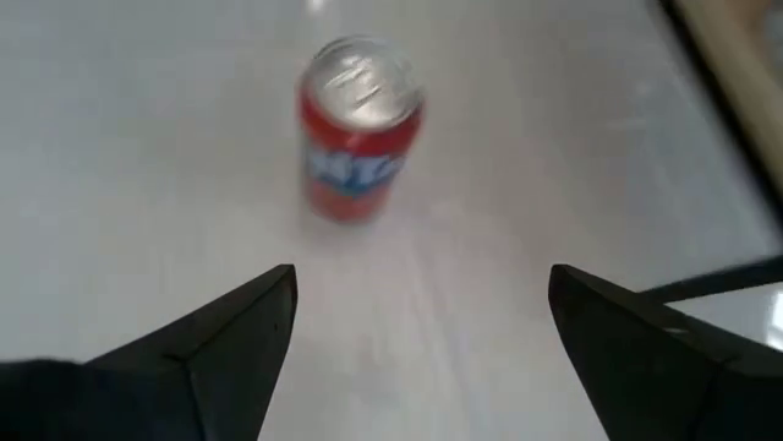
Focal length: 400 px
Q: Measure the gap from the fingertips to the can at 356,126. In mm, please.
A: 101 millimetres.
